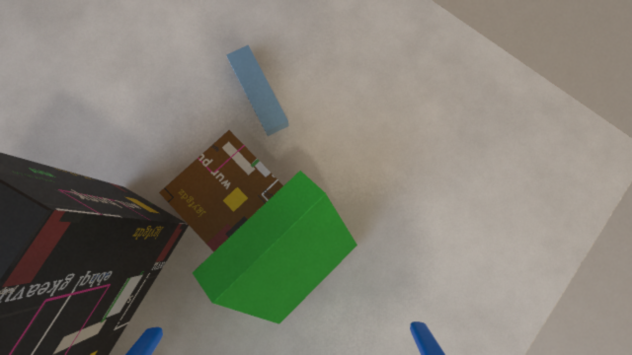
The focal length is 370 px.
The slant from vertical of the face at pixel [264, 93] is 90°.
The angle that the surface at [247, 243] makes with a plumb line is 64°.
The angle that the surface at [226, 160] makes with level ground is 0°.
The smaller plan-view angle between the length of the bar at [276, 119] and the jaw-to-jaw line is 64°.
